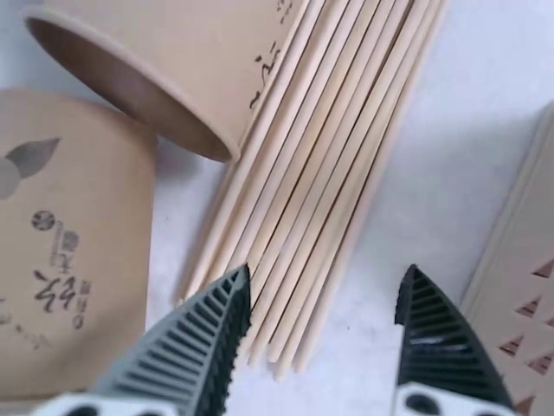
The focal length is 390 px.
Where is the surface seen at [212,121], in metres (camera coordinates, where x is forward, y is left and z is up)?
(0.103, 0.015, 0.022)

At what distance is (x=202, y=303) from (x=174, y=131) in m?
0.063

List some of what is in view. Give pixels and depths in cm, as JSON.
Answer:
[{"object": "chopsticks", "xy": [338, 165], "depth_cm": 15.8}, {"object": "basket wall", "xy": [519, 277], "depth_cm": 14.4}]

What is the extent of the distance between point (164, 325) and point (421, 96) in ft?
0.425

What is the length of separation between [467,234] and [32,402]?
0.523 feet

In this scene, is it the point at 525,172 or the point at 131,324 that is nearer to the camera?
the point at 131,324

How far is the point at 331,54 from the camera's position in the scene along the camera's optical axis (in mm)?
156

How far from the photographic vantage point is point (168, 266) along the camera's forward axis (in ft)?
0.519

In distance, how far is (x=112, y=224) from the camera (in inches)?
4.36

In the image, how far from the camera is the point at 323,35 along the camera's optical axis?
155 mm

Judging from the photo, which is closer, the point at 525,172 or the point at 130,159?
the point at 130,159

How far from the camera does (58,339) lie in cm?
9.3

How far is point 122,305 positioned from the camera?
4.42 inches

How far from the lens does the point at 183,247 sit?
0.158 meters

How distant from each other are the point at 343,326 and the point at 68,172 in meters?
0.120

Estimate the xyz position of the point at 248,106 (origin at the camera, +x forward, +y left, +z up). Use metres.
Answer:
(0.119, 0.006, 0.030)

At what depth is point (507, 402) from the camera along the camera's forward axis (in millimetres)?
79

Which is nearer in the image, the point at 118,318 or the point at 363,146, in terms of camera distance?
the point at 118,318
